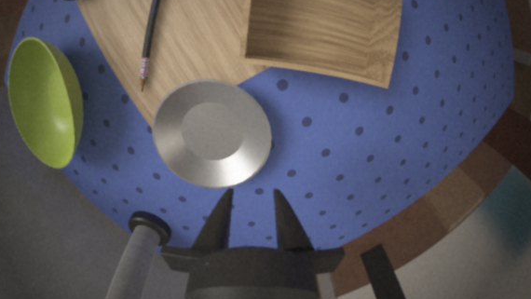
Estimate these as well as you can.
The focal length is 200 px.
**What forward advance puts the fingertips level with the pencil? I need it in centimetres. Digits only.**
9.9

**sideways + vertical offset from gripper axis to the bin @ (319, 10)
I need it in centimetres. Digits only. Use signs: + is left and up.**
(-7.1, 14.2)

**Is the pencil left or right of the robot hand?**
left

**Quick one: lateral offset from the jaws to the bowl @ (46, 101)? I need it in centimetres. Digits only. Positive means left.**
35.8

